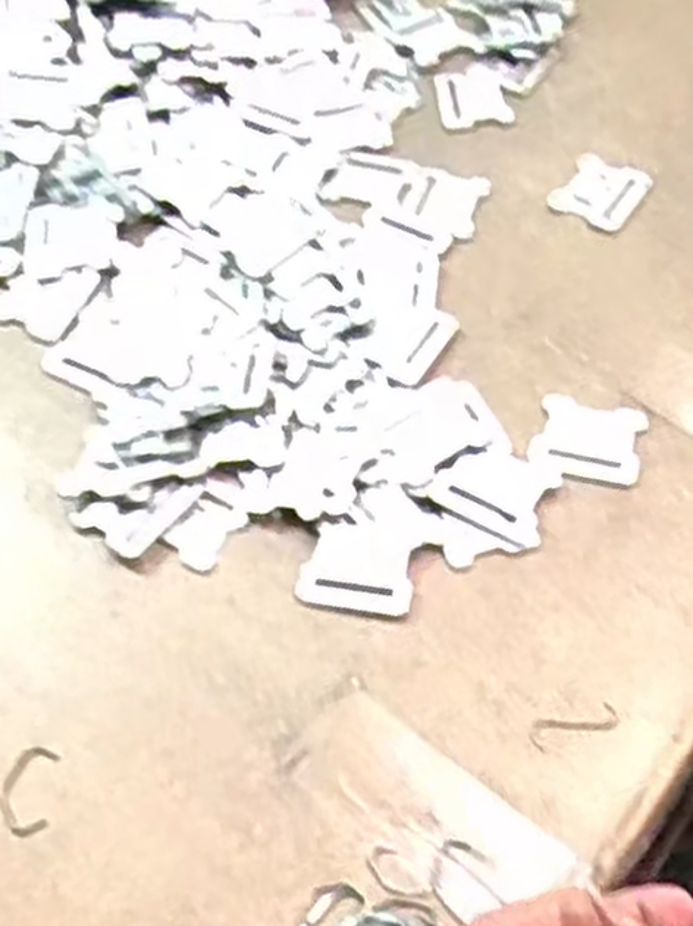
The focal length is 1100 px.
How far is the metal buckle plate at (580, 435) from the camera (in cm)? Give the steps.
Endpoints: (527, 446), (640, 467)
Real size: about 5.7 cm
Apparent size = sqrt((640 - 527)^2 + (467 - 446)^2) = 115 px
Depth = focal length * real size / apparent size = 1100 * 5.7 / 115 = 54.5 cm
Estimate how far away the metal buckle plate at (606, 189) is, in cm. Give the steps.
Endpoints: (549, 193), (624, 226)
Real size: about 4.8 cm
Apparent size = sqrt((624 - 549)^2 + (226 - 193)^2) = 82 px
Depth = focal length * real size / apparent size = 1100 * 4.8 / 82 = 64.4 cm
